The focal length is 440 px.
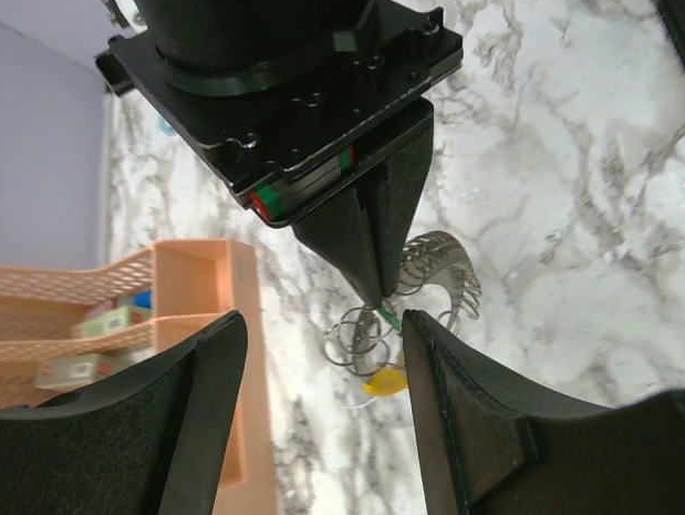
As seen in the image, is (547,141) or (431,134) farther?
(547,141)

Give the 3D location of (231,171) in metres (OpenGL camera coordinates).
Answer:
(-0.027, 0.021, -0.108)

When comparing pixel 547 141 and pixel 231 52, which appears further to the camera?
pixel 547 141

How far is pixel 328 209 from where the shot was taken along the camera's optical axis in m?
0.124

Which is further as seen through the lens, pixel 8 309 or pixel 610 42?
pixel 8 309

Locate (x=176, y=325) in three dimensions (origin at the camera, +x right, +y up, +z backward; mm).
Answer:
(-170, -69, -443)

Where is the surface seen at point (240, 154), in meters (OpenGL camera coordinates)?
(-0.025, 0.026, -0.109)

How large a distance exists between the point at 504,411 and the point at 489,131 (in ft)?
1.184

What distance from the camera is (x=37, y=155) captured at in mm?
644

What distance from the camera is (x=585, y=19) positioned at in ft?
1.176

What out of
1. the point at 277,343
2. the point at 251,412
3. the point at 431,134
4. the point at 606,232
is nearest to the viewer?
the point at 431,134

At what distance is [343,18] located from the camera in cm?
11.6

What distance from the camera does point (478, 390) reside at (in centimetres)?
7.8

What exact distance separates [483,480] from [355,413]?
0.344m

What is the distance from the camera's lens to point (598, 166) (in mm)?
331

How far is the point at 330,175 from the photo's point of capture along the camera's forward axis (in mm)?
117

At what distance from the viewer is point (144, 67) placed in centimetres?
12.9

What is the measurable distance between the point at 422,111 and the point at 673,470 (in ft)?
0.360

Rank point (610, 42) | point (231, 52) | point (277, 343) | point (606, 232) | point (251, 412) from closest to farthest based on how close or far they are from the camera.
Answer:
point (231, 52) < point (606, 232) < point (610, 42) < point (251, 412) < point (277, 343)

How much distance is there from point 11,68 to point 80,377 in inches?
19.00

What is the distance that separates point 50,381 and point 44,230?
0.224m

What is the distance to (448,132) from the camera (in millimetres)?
403

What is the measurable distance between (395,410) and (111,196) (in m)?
0.568
